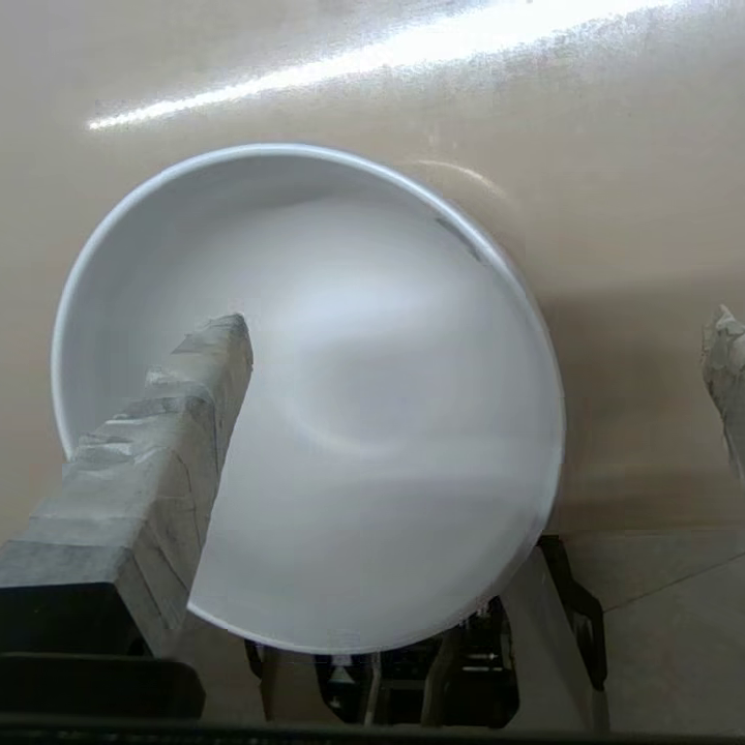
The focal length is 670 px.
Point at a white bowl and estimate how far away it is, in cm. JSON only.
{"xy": [396, 451], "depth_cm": 19.4}
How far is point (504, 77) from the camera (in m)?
0.17
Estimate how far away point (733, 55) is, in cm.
15.9
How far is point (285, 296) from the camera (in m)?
0.18
